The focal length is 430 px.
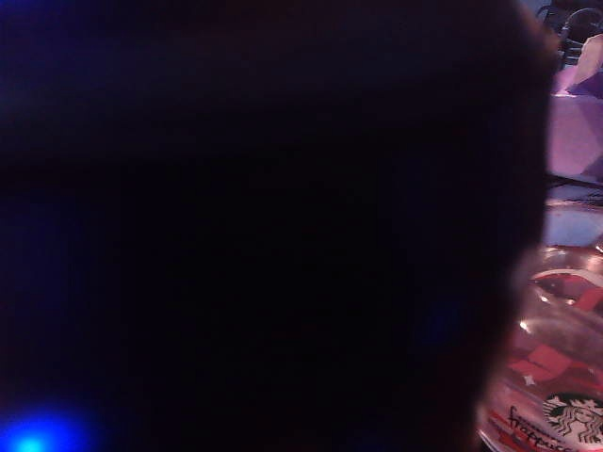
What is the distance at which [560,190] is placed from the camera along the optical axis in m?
0.353

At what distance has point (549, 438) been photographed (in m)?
0.161

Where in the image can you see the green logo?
(577, 421)

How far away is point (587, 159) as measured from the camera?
34.3 centimetres

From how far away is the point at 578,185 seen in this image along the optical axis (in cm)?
35.4

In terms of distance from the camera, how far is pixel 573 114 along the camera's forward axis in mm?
336

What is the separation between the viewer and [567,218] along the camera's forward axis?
12.64 inches
